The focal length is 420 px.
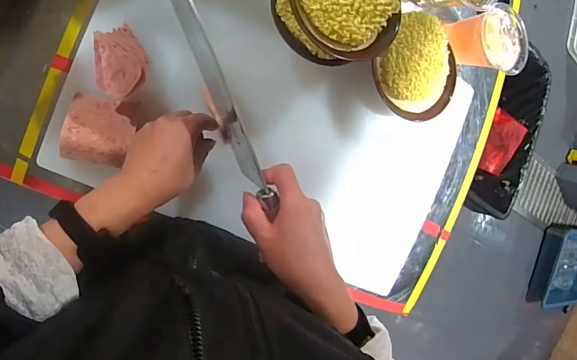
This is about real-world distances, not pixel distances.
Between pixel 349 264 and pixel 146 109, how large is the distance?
354 mm

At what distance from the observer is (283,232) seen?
37.3cm

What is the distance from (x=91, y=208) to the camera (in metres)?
0.344

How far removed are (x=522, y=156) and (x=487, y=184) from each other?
125mm

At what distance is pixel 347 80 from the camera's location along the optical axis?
545 millimetres

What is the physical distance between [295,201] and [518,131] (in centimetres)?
87.9

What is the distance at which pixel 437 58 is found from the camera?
0.521 meters

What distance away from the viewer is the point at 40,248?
0.983ft

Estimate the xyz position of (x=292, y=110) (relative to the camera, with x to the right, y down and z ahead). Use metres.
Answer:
(0.007, -0.088, 0.537)

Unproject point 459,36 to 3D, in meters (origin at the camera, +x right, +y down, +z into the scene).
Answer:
(0.264, -0.205, 0.562)

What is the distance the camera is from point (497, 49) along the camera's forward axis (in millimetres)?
511

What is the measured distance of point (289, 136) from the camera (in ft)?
1.787

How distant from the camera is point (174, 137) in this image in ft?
1.271

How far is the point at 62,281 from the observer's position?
12.14 inches

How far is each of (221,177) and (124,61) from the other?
0.601 ft

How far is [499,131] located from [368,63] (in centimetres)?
69.2

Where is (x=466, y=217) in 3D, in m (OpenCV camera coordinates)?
(0.837, 0.163, 1.818)

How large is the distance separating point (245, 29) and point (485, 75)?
41.4 centimetres
